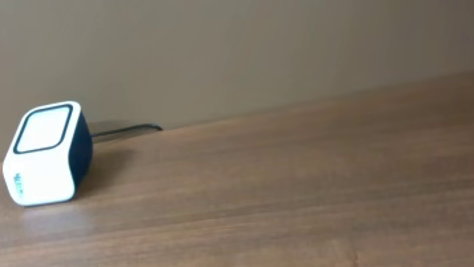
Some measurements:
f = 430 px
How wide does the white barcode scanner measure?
Roughly 0.117 m
